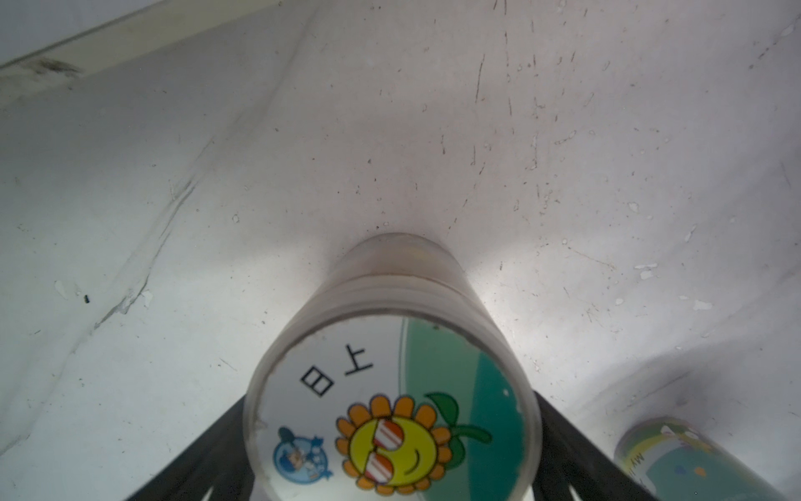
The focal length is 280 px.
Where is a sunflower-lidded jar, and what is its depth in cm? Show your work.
Location: (390, 404)
Endpoints: (257, 367), (520, 367)
Size in the image = 520 − 257 = 263 px
True size ≈ 7.0 cm
Distance from the camera = focal length × true size ÷ size in the image = 280 × 7.0 ÷ 263 = 7.5 cm
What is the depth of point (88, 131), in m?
0.150
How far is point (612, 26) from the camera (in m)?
0.127
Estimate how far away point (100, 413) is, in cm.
19.1
